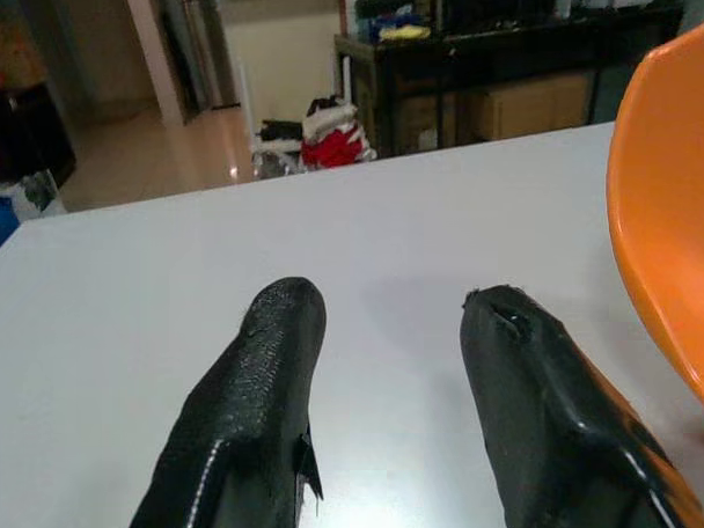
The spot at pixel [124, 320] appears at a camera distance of 12.2 inches.
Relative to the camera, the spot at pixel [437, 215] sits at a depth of 15.8 inches.
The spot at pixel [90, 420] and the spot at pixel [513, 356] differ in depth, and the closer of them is the spot at pixel [513, 356].
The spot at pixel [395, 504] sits 7.4 inches from the camera.
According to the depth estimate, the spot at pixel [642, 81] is 6.9 inches from the camera.
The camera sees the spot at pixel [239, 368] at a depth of 2.6 inches.
